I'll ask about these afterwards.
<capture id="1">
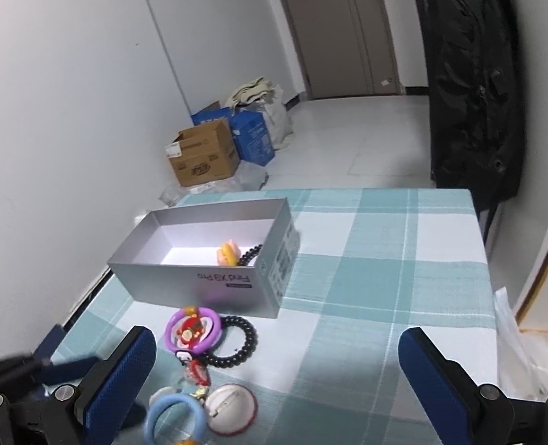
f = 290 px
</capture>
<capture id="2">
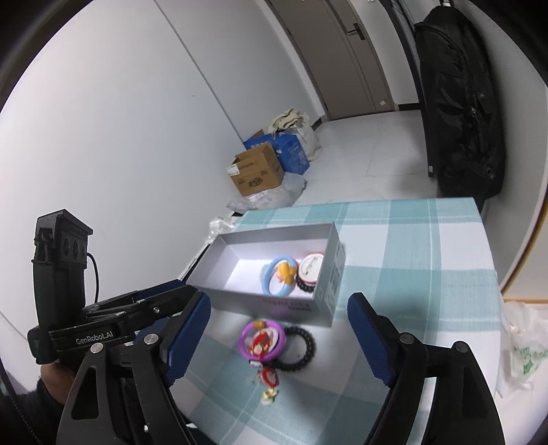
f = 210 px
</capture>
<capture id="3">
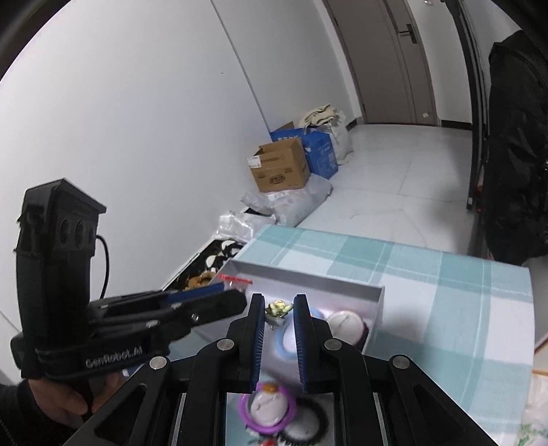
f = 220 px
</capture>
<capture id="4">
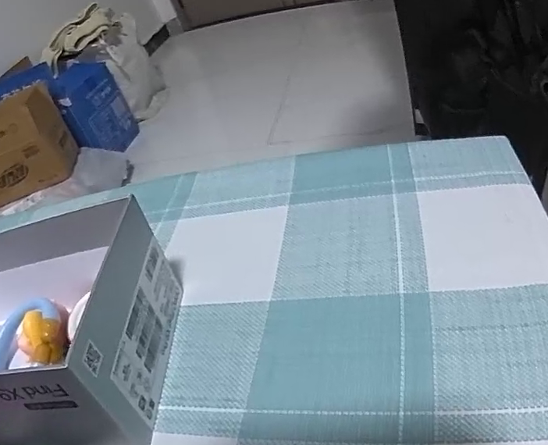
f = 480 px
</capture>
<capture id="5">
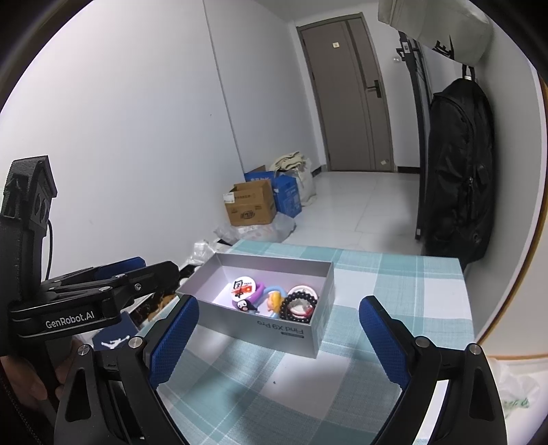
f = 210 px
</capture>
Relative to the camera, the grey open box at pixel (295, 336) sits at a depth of 18.3 cm.
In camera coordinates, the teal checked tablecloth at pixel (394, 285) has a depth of 25.9 cm.
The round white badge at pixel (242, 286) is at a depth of 29.7 cm.
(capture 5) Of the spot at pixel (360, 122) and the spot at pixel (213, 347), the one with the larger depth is the spot at pixel (360, 122).
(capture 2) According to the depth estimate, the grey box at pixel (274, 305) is 19.6 cm from the camera.
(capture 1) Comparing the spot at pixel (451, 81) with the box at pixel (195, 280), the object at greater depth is the spot at pixel (451, 81).
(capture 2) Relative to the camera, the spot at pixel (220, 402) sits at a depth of 17.4 cm.
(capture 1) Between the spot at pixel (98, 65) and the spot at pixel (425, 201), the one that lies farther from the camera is the spot at pixel (98, 65).
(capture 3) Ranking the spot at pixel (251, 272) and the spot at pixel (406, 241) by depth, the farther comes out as the spot at pixel (406, 241).
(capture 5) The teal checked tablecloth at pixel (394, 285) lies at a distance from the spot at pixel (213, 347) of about 25.6 cm.
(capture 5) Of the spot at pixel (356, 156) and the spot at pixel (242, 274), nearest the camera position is the spot at pixel (242, 274).
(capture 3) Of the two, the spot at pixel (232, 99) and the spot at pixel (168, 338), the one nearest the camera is the spot at pixel (168, 338).
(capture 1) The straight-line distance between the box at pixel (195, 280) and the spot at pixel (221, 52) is 173.0 cm.
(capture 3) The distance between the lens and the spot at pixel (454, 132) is 142.3 cm.
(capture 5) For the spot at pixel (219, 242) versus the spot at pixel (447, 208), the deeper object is the spot at pixel (219, 242).
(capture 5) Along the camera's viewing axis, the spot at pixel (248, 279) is 30.4 cm out.
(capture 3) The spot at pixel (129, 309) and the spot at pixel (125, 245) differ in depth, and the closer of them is the spot at pixel (129, 309).
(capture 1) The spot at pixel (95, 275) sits 97.8 cm from the camera.
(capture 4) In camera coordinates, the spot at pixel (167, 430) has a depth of 17.5 cm.
